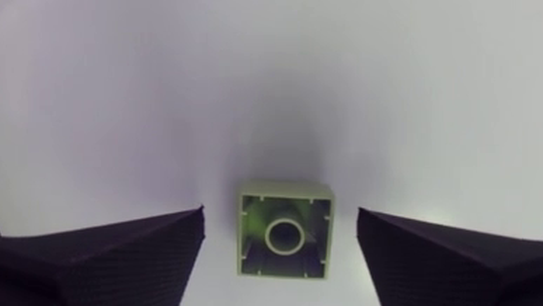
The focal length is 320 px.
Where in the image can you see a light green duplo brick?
[285, 230]

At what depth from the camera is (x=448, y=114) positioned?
4.92 inches

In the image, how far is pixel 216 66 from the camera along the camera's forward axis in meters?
0.133

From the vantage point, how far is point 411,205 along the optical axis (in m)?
0.135

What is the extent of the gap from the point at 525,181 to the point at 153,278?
0.552 ft

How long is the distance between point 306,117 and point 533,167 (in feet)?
0.402

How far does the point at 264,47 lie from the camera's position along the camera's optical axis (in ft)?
0.429

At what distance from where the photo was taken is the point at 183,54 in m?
0.133

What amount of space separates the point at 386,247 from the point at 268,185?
57 millimetres

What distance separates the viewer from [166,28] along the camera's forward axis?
0.132m

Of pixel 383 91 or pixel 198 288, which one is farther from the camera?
pixel 198 288

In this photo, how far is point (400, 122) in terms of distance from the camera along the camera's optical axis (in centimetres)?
12.8

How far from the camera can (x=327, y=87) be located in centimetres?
13.1

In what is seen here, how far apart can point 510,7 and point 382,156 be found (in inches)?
4.12

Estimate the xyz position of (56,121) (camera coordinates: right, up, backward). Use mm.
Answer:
(-114, 15, -141)

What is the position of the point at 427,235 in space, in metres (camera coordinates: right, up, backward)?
(0.038, -0.021, -0.070)

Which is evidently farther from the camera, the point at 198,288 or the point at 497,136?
the point at 198,288
